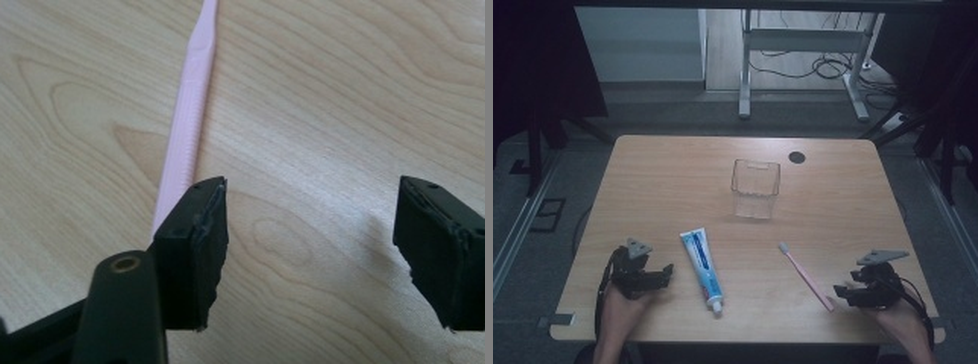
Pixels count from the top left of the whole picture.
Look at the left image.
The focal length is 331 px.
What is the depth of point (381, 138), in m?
0.137
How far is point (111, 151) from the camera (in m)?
0.144
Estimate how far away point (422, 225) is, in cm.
8.2
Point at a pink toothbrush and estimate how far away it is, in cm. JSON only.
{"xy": [185, 129], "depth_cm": 13.9}
